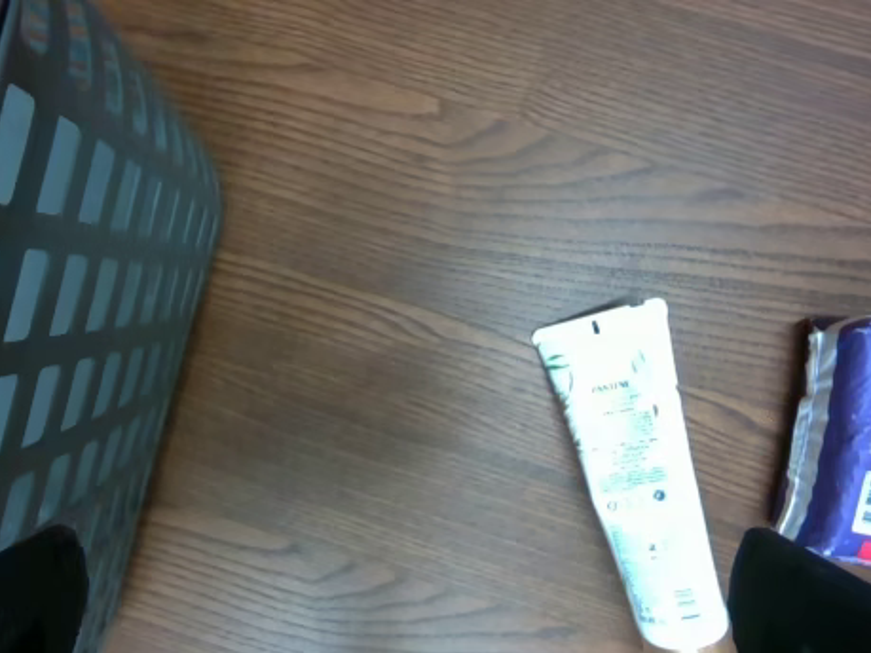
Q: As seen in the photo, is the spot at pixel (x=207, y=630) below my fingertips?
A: Yes.
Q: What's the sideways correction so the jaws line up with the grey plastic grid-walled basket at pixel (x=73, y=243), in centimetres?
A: My estimate is 9.7 centimetres to the left.
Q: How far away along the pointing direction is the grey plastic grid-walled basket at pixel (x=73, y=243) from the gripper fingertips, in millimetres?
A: Looks like 108 millimetres.
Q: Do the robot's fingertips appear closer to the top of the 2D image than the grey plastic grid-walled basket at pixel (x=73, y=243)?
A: No.
